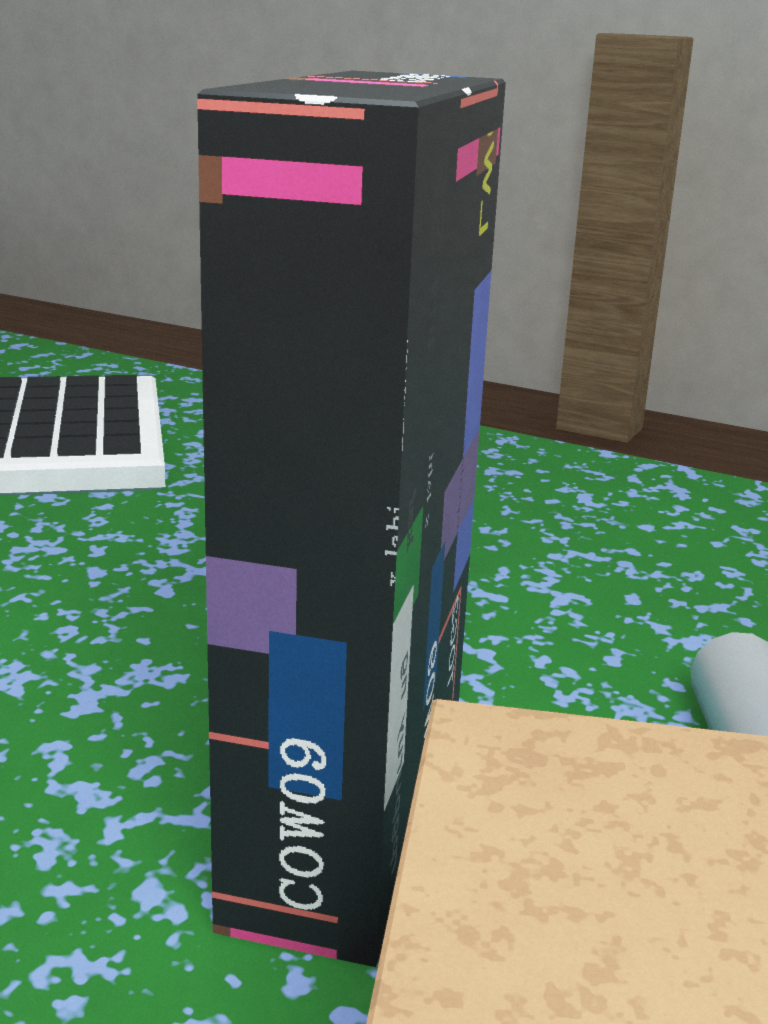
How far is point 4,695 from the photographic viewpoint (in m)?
0.36

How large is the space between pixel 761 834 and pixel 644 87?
8.328 ft

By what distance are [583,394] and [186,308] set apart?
4.511 ft

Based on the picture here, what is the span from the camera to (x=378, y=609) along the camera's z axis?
8.97 inches

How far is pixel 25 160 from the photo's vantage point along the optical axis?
368.5 cm

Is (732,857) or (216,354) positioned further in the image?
(216,354)

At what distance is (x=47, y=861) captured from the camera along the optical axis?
29.0cm

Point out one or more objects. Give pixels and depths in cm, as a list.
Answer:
- box [336, 475]: 22.0 cm

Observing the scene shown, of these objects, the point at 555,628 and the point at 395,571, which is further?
the point at 555,628

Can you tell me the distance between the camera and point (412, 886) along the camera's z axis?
0.17m

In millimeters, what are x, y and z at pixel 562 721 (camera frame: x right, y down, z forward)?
(31, 37, 208)

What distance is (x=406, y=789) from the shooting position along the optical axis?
10.65 inches

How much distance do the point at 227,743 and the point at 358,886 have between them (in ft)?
0.14

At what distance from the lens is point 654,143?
8.258ft

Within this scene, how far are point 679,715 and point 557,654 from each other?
0.157 feet

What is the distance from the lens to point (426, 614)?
26.6 cm

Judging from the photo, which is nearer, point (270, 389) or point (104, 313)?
point (270, 389)

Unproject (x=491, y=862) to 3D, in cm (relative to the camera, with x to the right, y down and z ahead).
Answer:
(1.6, 5.1, 17.2)
